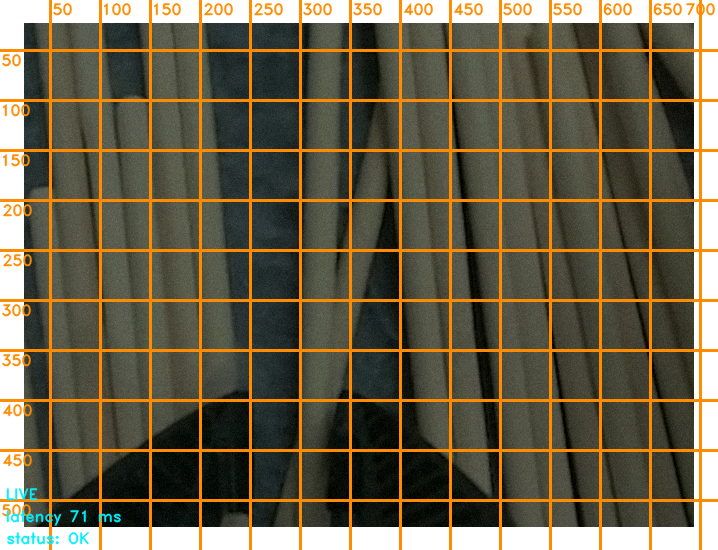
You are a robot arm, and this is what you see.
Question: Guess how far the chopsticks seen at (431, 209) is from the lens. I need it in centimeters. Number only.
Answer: 13.2

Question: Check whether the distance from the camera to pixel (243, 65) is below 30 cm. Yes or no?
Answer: Yes.

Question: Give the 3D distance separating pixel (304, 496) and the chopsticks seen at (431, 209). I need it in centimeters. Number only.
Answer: 5.4

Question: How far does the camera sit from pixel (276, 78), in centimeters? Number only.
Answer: 13.3

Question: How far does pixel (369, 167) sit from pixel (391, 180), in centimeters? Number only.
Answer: 0.5

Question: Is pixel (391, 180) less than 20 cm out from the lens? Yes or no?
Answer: Yes.

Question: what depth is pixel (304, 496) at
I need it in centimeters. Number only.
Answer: 13.0

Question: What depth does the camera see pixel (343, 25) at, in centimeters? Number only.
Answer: 13.4

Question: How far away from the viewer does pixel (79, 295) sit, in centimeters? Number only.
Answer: 12.2

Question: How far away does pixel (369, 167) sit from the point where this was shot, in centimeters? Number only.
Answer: 13.1

